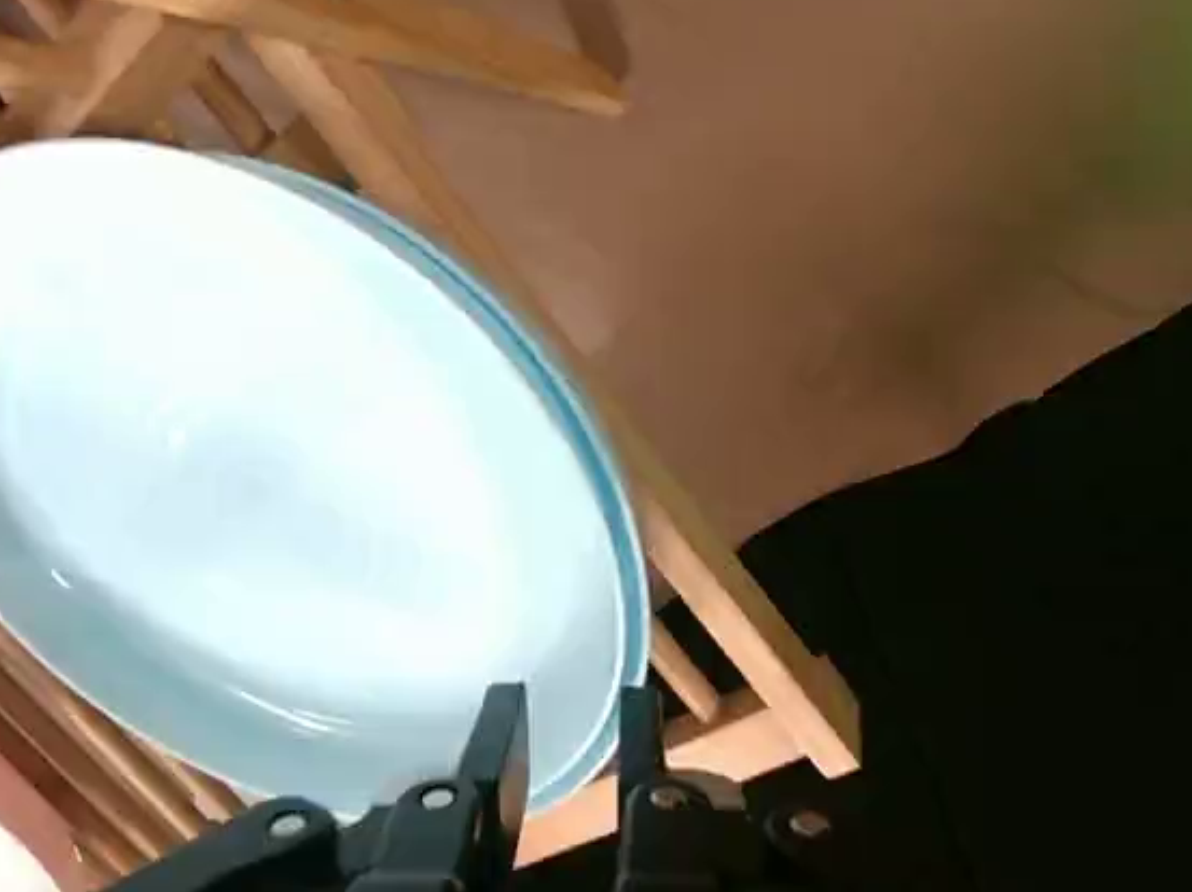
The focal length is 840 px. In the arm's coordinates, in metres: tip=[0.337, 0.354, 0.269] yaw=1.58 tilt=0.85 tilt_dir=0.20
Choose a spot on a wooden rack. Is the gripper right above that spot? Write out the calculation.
Wooden rack: pixel (82, 22)
Where the gripper would land: (542, 539)
Gap right in the picture ≈ -0.066 m
Gap up in the picture ≈ 0.079 m
Picture right, in the arm's axes = (cos(yaw), sin(yaw)) = (cos(1.58), sin(1.58)) = (-0.009, 1.000)
Picture up, in the arm's axes = (-sin(yaw), cos(yaw)) = (-1.000, -0.009)
Move = gap right · picture right + gap up · picture up = -0.066 · (-0.009, 1.000) + 0.079 · (-1.000, -0.009) = (-0.078, -0.067) m
Goal = tip + move = (0.337, 0.354) + (-0.078, -0.067) = (0.259, 0.287) m
Length of the move = √((-0.078)² + (-0.067)²) = 0.103 m
Lined up (within 0.02 m)? 0.103 ≥ 0.02, so no
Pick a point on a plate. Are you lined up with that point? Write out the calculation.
Plate: pixel (268, 479)
Where the gripper would land: (542, 539)
Gap right in the picture ≈ -0.063 m
Gap up in the picture ≈ -0.013 m (measured in the arm's xy plane; from this camera angle, the point appears above the landing spot)
Picture right, in the arm's axes = (cos(yaw), sin(yaw)) = (cos(1.58), sin(1.58)) = (-0.009, 1.000)
Picture up, in the arm's axes = (-sin(yaw), cos(yaw)) = (-1.000, -0.009)
Move = gap right · picture right + gap up · picture up = -0.063 · (-0.009, 1.000) + (-0.013) · (-1.000, -0.009) = (0.014, -0.063) m
Goal = tip + move = (0.337, 0.354) + (0.014, -0.063) = (0.351, 0.291) m
Length of the move = √(0.014² + (-0.063)²) = 0.065 m
Lined up (within 0.02 m)? 0.065 ≥ 0.02, so no
